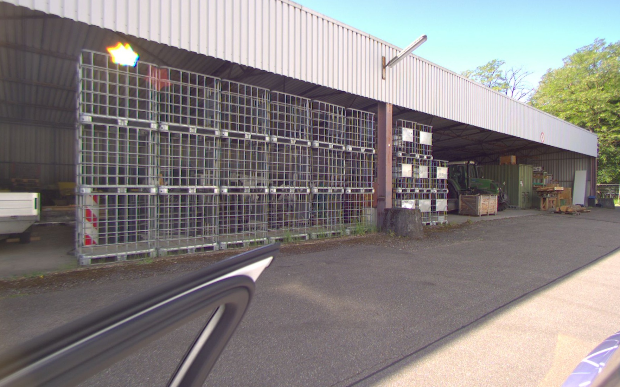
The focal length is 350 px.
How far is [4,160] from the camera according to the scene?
15929 mm

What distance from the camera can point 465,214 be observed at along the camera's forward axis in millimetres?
16734

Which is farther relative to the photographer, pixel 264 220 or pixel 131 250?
pixel 264 220

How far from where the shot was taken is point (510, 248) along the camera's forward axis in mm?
8179

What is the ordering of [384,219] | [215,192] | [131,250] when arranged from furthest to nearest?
1. [384,219]
2. [215,192]
3. [131,250]

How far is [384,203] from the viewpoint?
10.8m

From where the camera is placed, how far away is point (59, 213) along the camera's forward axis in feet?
35.9

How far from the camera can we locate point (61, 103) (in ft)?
47.4

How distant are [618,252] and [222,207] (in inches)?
362

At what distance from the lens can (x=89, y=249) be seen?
6.51 m

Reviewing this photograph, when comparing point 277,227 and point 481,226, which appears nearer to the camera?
point 277,227

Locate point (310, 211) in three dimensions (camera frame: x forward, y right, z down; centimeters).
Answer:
(895, 2, 43)

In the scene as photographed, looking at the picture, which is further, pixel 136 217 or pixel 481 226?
pixel 481 226

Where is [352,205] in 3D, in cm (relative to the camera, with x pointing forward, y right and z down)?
(1112, 135, 37)

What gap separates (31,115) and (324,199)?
1495 centimetres

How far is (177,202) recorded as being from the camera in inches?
304

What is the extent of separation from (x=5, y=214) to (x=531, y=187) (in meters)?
26.5

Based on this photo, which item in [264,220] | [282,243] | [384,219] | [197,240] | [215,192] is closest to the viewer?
[215,192]

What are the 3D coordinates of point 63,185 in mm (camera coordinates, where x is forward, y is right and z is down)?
(15401, -10817, -334)

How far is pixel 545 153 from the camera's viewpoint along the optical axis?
3035 centimetres

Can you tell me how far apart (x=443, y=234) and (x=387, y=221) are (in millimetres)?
1697

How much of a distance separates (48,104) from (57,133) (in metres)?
3.19

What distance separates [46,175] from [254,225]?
1355 cm
